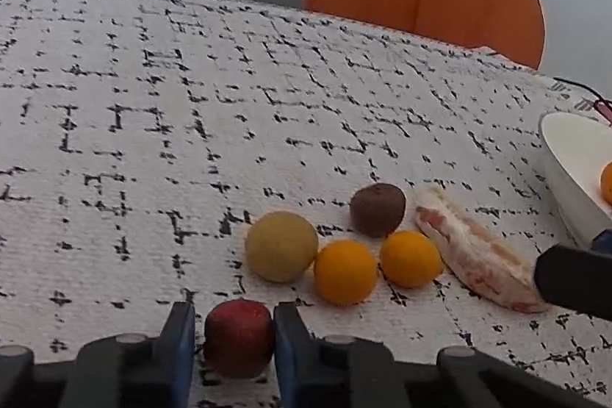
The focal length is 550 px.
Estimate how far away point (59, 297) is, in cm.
17.1
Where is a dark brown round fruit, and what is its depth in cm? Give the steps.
Pixel: (375, 207)
Endpoints: (378, 183), (378, 237)
Span in pixels = 237 − 183 = 54 px
Real span ≈ 2.4 cm
Depth = focal length × real span ÷ span in pixels = 550 × 2.4 ÷ 54 = 24.4 cm
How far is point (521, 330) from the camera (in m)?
0.212
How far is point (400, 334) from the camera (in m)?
0.196
